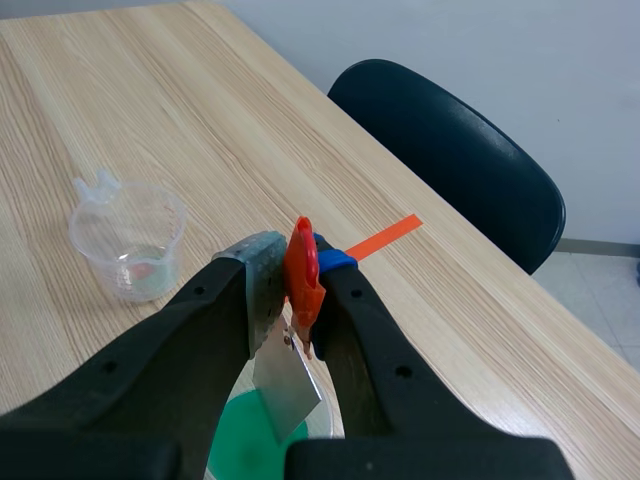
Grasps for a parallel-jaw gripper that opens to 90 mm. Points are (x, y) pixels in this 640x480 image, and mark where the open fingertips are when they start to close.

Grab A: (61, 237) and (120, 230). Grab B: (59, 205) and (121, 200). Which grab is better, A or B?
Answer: A

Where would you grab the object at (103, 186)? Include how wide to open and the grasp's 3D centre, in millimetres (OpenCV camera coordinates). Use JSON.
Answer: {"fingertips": [[66, 239], [113, 232]], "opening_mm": 39, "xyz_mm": [-217, -1, 357]}

